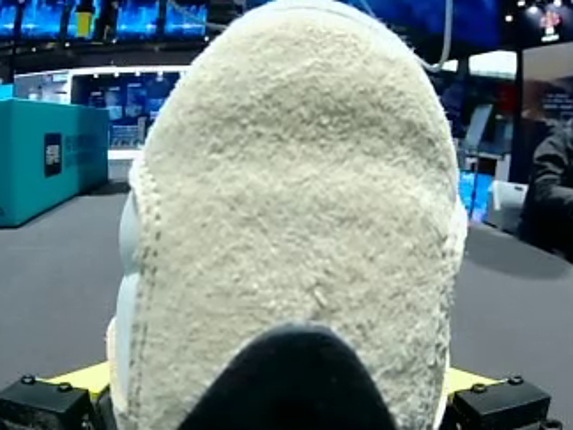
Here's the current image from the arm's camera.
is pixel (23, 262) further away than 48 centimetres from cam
No.

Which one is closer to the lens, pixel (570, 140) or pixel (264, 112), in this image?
Between pixel (570, 140) and pixel (264, 112), the one more in the foreground is pixel (264, 112).

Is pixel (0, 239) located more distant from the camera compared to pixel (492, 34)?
No.

